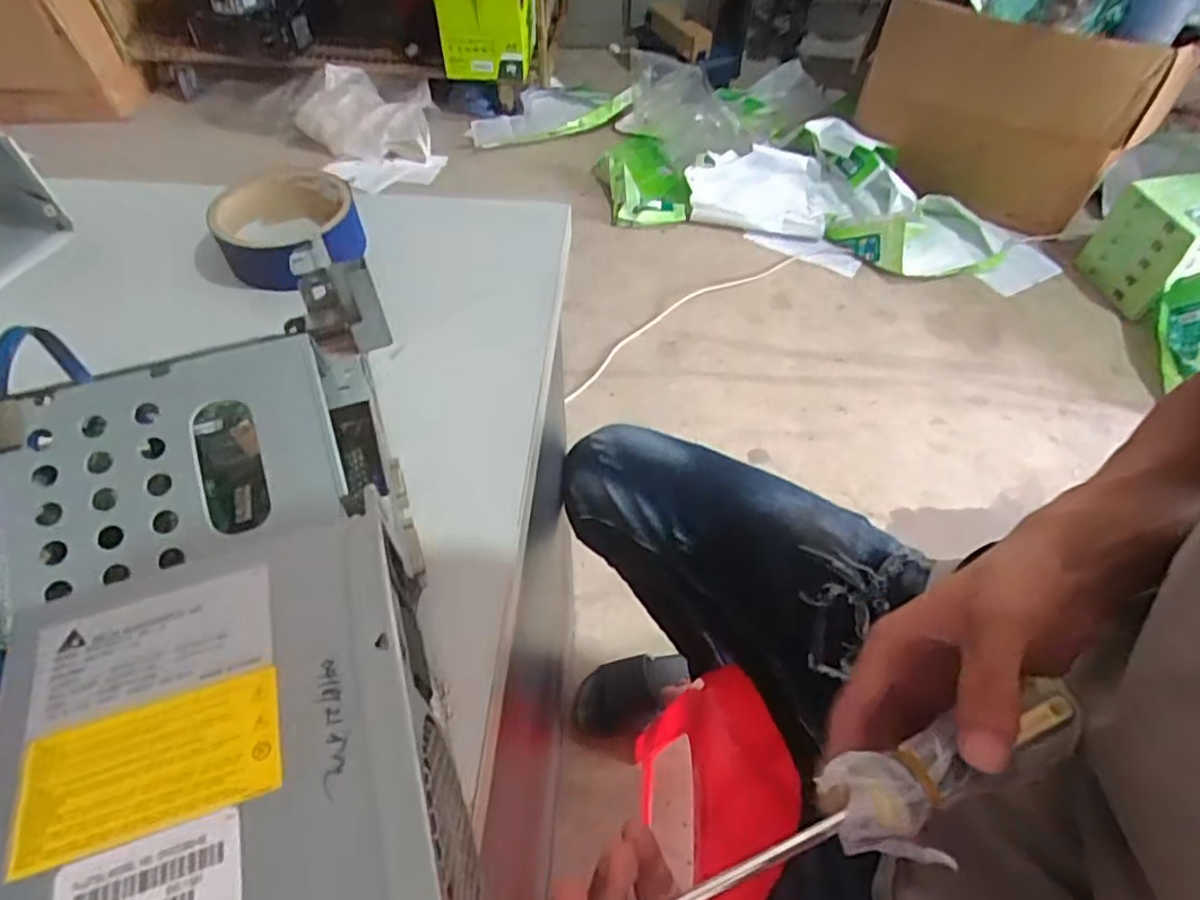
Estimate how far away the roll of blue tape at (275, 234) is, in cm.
43.0
